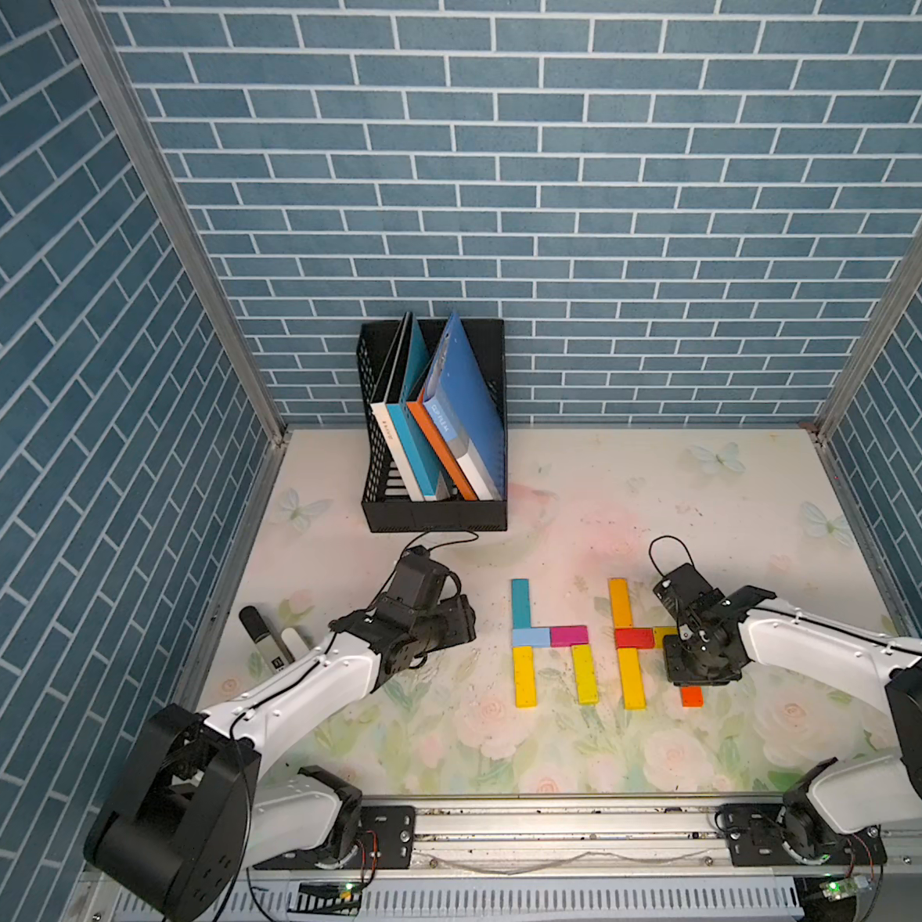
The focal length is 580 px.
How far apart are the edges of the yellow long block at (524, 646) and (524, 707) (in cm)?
9.1
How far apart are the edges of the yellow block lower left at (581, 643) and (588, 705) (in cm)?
9.4
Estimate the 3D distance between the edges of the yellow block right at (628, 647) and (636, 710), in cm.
9.3
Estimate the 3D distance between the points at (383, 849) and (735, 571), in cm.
69.3
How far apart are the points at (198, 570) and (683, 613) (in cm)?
80.3
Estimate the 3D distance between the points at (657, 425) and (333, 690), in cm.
93.1
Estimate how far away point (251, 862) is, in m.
0.52
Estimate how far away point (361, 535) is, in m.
1.07
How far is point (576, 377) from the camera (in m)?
1.18
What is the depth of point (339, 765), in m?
0.81
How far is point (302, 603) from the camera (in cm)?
97.5
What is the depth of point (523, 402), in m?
1.22
